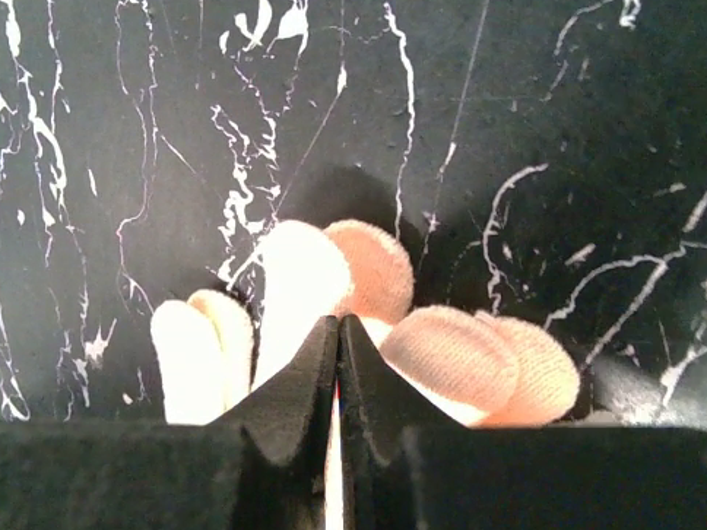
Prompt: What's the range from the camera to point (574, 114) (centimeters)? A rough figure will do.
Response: The camera is 12 cm from point (574, 114).

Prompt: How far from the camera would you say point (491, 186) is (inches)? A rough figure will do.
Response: The depth is 5 in.

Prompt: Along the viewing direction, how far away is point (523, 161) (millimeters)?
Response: It's roughly 126 mm from the lens.

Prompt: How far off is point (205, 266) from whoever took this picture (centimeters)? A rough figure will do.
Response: Somewhere near 19 cm.

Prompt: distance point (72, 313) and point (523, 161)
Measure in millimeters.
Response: The distance is about 205 mm.

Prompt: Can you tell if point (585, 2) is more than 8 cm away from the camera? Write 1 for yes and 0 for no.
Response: 1

